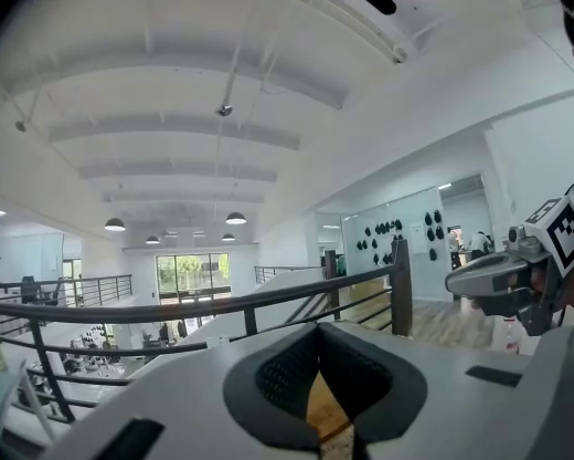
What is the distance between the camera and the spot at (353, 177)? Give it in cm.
I'd say 222.6 centimetres.
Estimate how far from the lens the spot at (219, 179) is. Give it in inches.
It's about 185.9 inches away.
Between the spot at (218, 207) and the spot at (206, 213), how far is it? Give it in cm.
I get 50.1 centimetres.
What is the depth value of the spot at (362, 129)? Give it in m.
Its depth is about 2.033 metres.
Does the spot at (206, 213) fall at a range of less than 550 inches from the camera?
Yes.
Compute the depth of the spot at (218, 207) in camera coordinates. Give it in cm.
The depth is 619.4 centimetres.
